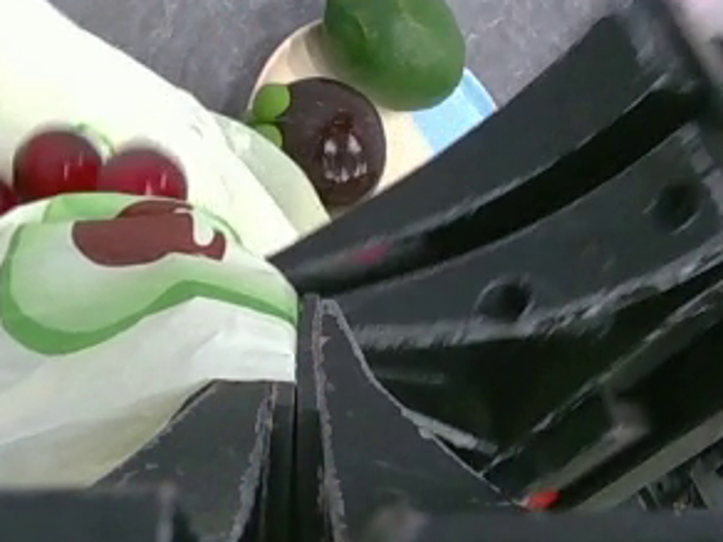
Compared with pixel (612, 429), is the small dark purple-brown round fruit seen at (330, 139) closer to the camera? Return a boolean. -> False
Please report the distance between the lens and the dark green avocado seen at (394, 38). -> 46.2 centimeters.
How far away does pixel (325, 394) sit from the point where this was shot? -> 10.7 centimeters.
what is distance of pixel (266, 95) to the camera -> 42.6 centimeters.
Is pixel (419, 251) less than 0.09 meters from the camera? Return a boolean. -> False
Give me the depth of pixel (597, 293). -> 16.4 centimeters.
